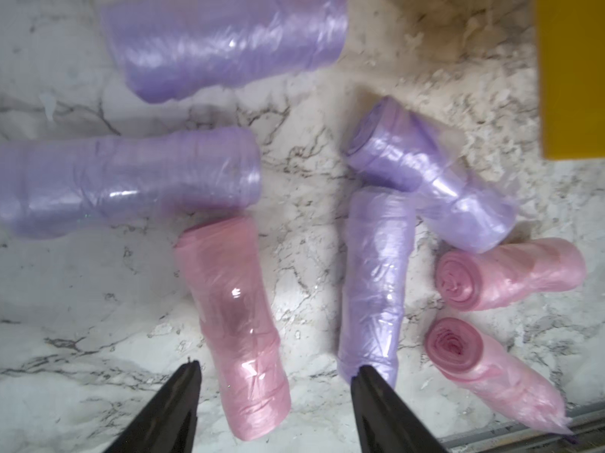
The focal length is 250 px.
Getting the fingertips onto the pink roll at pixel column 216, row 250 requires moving 2.6 cm left, 2.8 cm up and 3.8 cm forward.
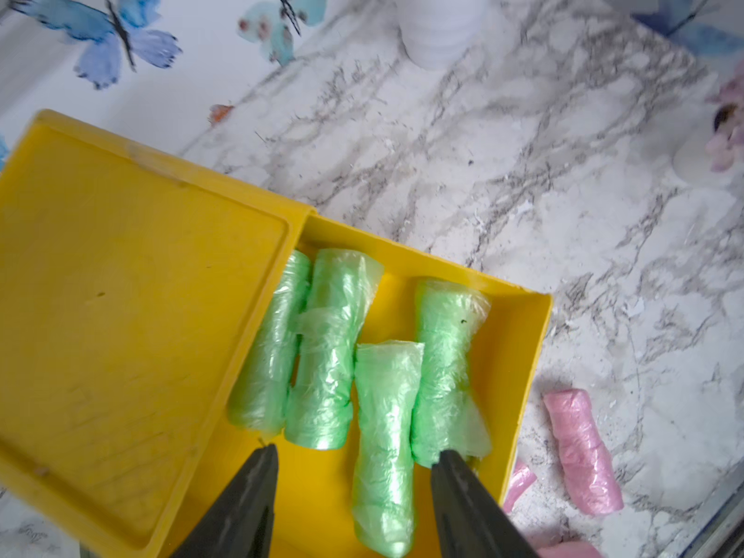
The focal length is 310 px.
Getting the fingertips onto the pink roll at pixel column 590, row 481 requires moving 22.0 cm right, 19.3 cm down and 11.7 cm forward.
